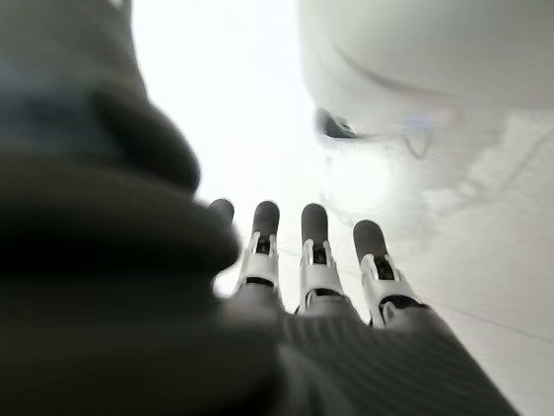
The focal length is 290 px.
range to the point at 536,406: 43.2 centimetres
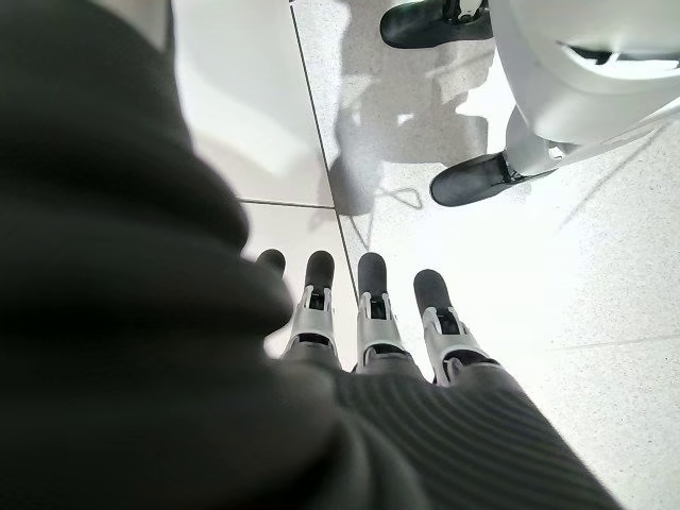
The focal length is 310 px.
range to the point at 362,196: 54.5 centimetres
